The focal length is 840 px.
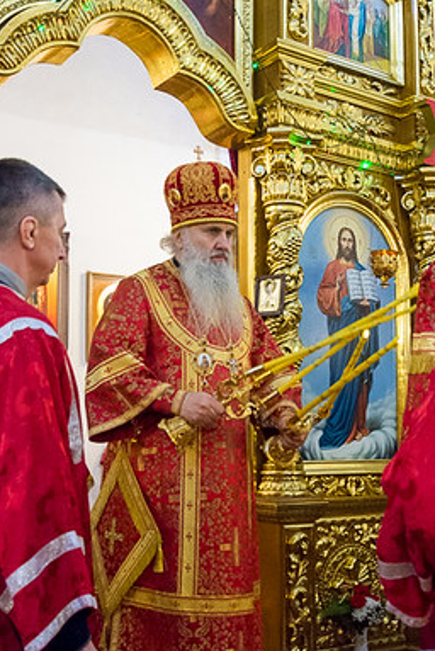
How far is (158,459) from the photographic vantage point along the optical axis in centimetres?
335

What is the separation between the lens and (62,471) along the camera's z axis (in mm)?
1862

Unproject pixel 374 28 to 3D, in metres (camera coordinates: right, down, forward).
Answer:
(1.01, -1.90, 5.48)

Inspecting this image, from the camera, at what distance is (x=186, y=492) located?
330cm

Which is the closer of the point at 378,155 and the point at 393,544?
the point at 393,544

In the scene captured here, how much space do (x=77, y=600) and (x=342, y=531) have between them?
3292mm

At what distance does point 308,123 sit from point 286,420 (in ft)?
7.03

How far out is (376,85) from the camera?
5389 millimetres

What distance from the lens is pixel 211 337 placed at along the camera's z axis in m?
3.55

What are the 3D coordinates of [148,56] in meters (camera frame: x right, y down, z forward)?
(-0.37, -1.46, 4.67)

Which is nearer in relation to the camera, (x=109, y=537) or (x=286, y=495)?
(x=109, y=537)

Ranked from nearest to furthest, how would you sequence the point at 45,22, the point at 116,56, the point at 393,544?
the point at 393,544, the point at 45,22, the point at 116,56

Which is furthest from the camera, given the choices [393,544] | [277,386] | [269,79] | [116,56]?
[116,56]

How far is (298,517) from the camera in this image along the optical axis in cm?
449

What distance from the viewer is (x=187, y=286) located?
3.61 m

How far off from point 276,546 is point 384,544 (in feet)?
9.51

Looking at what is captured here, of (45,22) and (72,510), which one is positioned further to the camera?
(45,22)

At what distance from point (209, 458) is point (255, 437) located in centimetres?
134

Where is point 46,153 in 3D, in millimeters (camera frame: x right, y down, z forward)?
(-1413, -1416, 7067)

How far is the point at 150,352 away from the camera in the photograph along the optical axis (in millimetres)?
3533

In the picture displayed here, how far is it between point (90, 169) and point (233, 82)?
2.78 meters

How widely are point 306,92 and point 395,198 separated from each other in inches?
38.4

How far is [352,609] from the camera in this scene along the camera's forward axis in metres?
4.73
